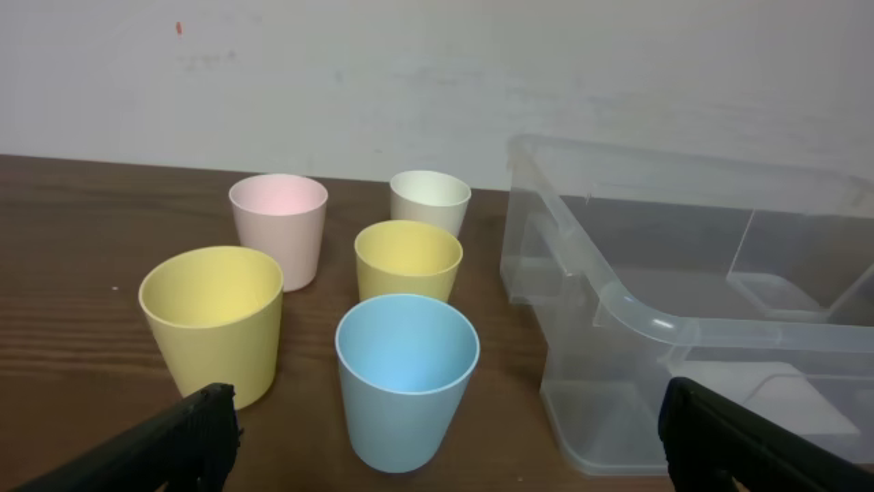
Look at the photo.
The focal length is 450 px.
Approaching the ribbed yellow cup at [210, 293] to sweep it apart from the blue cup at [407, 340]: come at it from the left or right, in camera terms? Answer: right
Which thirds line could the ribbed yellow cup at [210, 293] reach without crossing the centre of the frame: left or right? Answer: left
